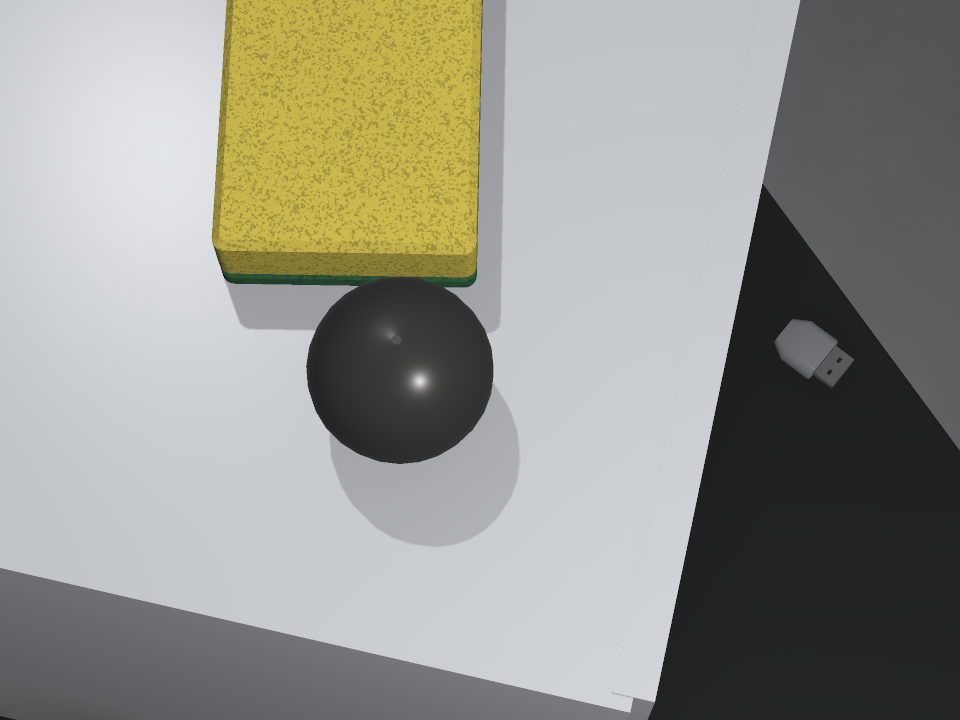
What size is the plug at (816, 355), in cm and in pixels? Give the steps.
Physical span ≈ 2.8 cm
Edges: (783, 330), (842, 375)
Span in the image = √((842 - 783)² + (375 - 330)²) = 74 px
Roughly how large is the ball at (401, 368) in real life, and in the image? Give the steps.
Physical span ≈ 4.2 cm
Edges: (334, 436), (465, 304)
Span in the image = √((465 - 334)² + (436 - 304)²) = 186 px
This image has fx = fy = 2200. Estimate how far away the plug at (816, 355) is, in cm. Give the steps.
Distance from the camera = focal length × physical span / span in the image = 2200 × 2.8 / 74 = 83.2 cm
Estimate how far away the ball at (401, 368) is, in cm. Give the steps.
Distance from the camera = focal length × physical span / span in the image = 2200 × 4.2 / 186 = 49.7 cm
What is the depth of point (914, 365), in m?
1.499
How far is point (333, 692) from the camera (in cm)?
57.1
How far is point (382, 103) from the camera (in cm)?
52.0
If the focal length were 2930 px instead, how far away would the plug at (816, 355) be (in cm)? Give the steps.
Distance from the camera = focal length × physical span / span in the image = 2930 × 2.8 / 74 = 110.9 cm
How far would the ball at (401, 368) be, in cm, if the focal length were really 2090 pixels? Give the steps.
Distance from the camera = focal length × physical span / span in the image = 2090 × 4.2 / 186 = 47.2 cm
